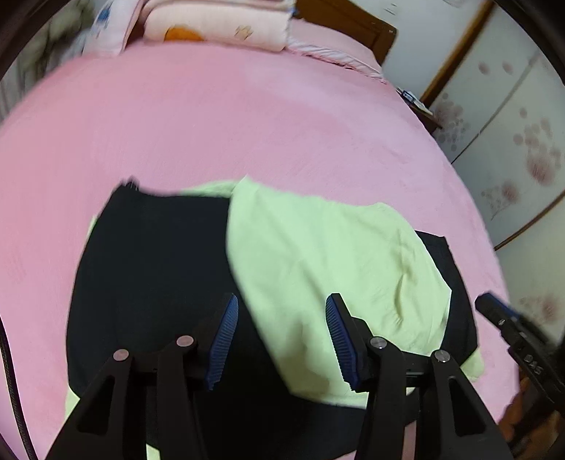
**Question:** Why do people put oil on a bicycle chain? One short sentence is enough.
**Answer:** Oil reduces friction and wear and helps keep the chain from rusting.

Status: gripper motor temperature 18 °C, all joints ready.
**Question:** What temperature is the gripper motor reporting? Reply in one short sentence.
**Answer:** The gripper motor is at 18 °C.

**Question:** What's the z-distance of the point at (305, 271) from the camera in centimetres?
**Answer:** The point at (305, 271) appears at a camera distance of 21.8 centimeters.

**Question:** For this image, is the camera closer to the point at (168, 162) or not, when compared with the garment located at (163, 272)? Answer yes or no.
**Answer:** No.

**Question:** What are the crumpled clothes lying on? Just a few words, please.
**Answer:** a pink bed

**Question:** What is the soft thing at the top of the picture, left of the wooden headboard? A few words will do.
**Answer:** a pillow

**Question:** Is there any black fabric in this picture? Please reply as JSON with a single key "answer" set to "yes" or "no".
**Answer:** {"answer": "yes"}

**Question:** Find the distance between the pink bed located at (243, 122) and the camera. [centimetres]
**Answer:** As far as I can tell, the pink bed located at (243, 122) is 36.8 centimeters from the camera.

